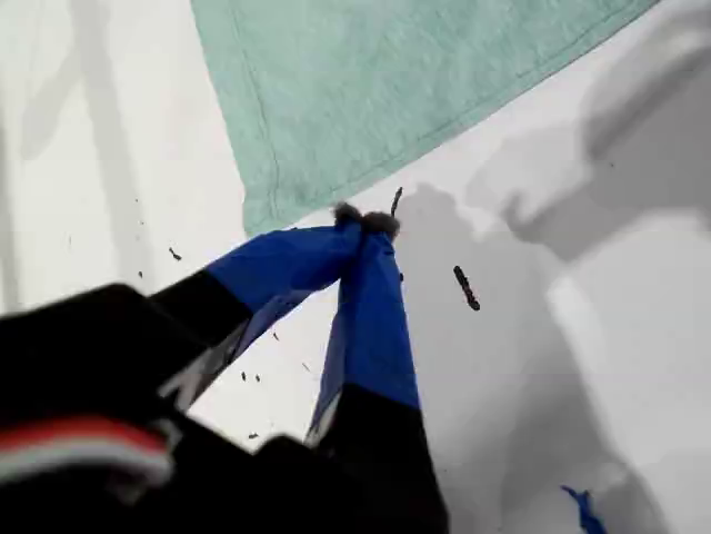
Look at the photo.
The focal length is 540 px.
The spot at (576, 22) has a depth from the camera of 0.14 metres.
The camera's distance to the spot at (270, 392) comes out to 0.22 metres.
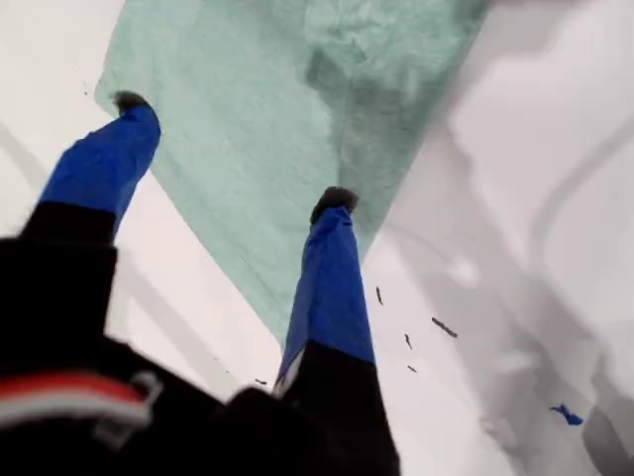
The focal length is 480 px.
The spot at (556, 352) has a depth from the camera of 0.24 metres.
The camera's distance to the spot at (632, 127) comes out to 0.20 metres.
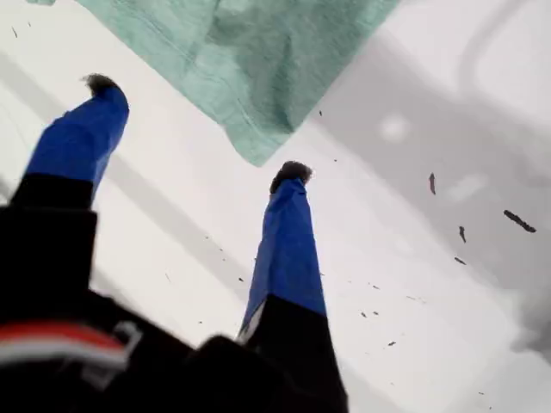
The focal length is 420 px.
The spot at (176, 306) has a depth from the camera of 0.37 metres.
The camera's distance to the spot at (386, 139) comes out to 0.19 metres.
